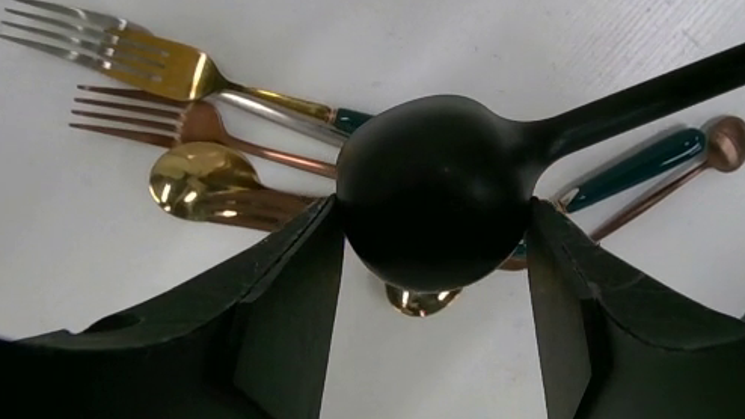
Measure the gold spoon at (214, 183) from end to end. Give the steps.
True size ≈ 7.4 cm
Opposite edges: (150, 174), (312, 197)
Size in pixels = √((312 - 150)² + (197 - 174)²) = 164 px
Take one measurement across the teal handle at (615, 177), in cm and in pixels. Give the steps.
True size ≈ 8.0 cm
Opposite edges: (566, 202), (704, 135)
Size in pixels = √((704 - 566)² + (202 - 135)²) = 153 px
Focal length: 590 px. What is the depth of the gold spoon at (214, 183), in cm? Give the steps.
Depth = focal length · true size / size in pixels = 590 · 7.4 / 164 = 26.6 cm
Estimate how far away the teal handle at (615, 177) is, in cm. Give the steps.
Depth = focal length · true size / size in pixels = 590 · 8.0 / 153 = 30.8 cm
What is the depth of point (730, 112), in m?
0.31
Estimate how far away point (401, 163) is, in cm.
13.0
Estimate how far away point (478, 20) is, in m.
0.28
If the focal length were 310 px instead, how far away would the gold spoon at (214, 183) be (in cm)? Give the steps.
Depth = focal length · true size / size in pixels = 310 · 7.4 / 164 = 14.0 cm
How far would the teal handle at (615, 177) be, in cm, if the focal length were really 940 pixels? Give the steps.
Depth = focal length · true size / size in pixels = 940 · 8.0 / 153 = 49.2 cm
